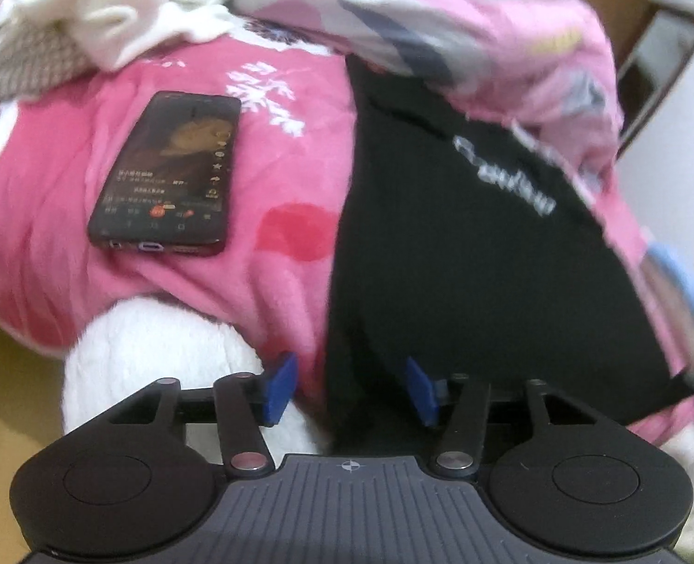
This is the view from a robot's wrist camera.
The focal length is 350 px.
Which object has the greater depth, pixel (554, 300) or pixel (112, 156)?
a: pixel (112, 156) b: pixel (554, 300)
b: pixel (554, 300)
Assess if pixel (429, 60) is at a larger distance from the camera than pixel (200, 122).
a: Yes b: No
a: Yes
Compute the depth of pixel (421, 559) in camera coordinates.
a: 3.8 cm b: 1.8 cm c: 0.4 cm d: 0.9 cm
a: 3.8 cm
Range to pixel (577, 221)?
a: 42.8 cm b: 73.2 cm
a: 42.8 cm
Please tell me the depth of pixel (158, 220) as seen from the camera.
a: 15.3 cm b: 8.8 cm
a: 15.3 cm
